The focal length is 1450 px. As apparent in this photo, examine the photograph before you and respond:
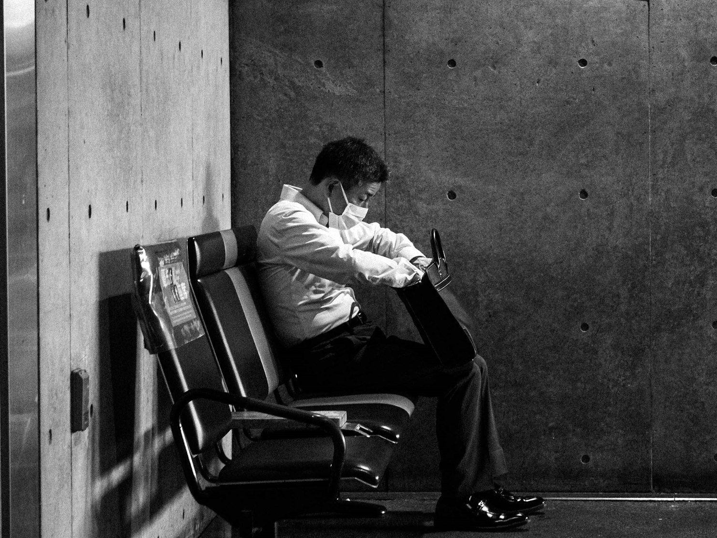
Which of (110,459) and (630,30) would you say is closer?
(110,459)

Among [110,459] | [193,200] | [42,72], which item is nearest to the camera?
[42,72]

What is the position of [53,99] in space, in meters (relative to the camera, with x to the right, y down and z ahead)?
(-0.75, -0.42, 3.62)

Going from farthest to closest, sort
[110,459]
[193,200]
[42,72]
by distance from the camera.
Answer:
[193,200], [110,459], [42,72]

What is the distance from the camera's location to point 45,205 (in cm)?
359

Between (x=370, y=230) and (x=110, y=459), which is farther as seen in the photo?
(x=370, y=230)

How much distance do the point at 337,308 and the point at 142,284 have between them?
1.51 meters

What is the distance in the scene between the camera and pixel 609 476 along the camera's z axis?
239 inches

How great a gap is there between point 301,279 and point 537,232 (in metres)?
1.23

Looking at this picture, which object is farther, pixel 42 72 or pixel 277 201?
pixel 277 201

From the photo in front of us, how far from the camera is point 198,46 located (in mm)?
5389

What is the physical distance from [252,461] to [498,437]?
69.5 inches

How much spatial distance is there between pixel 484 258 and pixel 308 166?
834 mm

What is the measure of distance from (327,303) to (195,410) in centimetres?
123

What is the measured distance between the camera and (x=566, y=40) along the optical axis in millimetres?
5997

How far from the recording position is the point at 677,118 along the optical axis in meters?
5.98

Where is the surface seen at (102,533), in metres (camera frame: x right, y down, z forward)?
(-0.70, 0.73, 4.13)

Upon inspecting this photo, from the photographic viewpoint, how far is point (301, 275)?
17.4ft

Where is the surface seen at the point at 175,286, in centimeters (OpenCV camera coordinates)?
(-53, 5, 427)

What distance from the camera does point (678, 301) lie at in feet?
19.7

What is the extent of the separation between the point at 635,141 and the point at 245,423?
2.46m

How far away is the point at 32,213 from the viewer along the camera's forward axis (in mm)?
3465

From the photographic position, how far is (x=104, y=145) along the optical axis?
408cm
